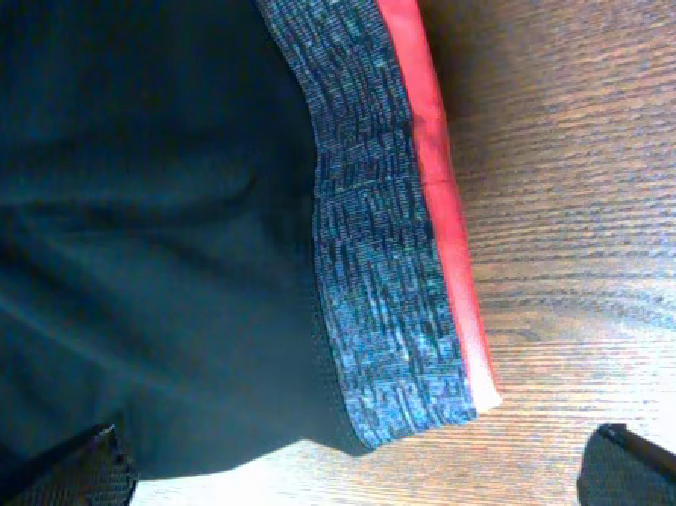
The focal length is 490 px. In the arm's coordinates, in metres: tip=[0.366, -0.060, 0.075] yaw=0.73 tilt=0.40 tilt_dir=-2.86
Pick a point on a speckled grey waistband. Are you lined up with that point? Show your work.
Speckled grey waistband: pixel (391, 327)
Where the gripper would land: (411, 361)
Offset right in the image ≈ -0.006 m
Offset up in the image ≈ 0.008 m
Image right, in the arm's axes = (cos(yaw), sin(yaw)) = (cos(0.73), sin(0.73)) = (0.745, 0.667)
Image up, in the arm's axes = (-sin(yaw), cos(yaw)) = (-0.667, 0.745)
Move = offset right × image right + offset up × image up = -0.006 × (0.745, 0.667) + 0.008 × (-0.667, 0.745) = (-0.010, 0.002) m
New position = tip + move = (0.366, -0.060) + (-0.010, 0.002) = (0.356, -0.058) m
Length of the move = √((-0.010)² + 0.002²) = 0.010 m
Lined up (within 0.02 m)? 0.010 < 0.02, so yes
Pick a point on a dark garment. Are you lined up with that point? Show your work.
Dark garment: pixel (105, 171)
Where the gripper would land: (411, 361)
Offset right in the image ≈ -0.127 m
Offset up in the image ≈ 0.047 m
Image right, in the arm's axes = (cos(yaw), sin(yaw)) = (cos(0.73), sin(0.73)) = (0.745, 0.667)
Image up, in the arm's axes = (-sin(yaw), cos(yaw)) = (-0.667, 0.745)
Move = offset right × image right + offset up × image up = -0.127 × (0.745, 0.667) + 0.047 × (-0.667, 0.745) = (-0.126, -0.050) m
New position = tip + move = (0.366, -0.060) + (-0.126, -0.050) = (0.240, -0.110) m
Length of the move = √((-0.126)² + (-0.050)²) = 0.136 m
Lined up (within 0.02 m)? 0.136 ≥ 0.02, so no
